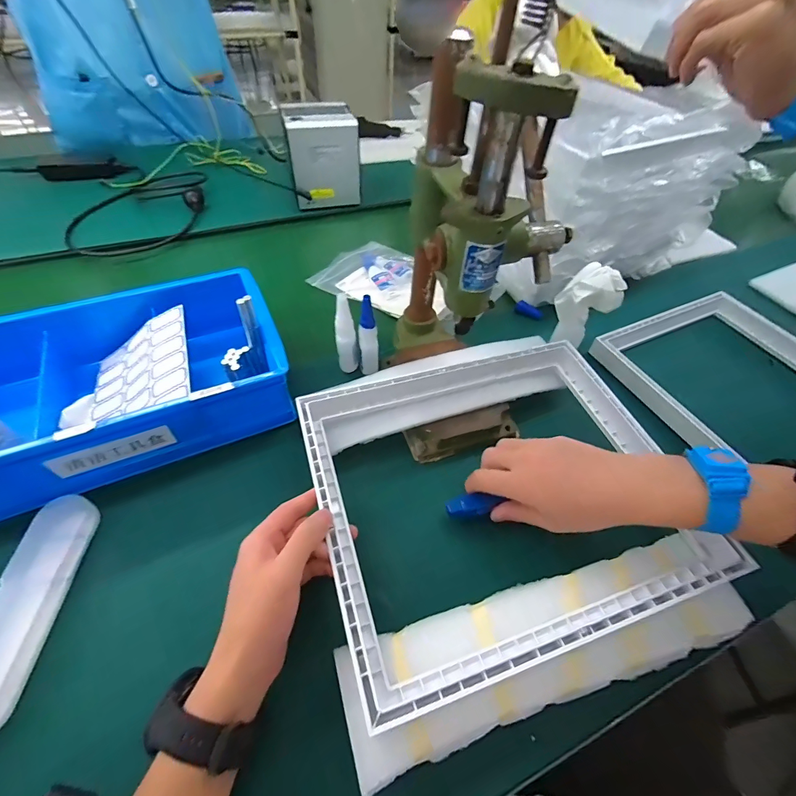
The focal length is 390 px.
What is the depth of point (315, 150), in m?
0.676
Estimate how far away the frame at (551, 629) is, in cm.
36.0
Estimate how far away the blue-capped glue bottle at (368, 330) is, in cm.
46.9
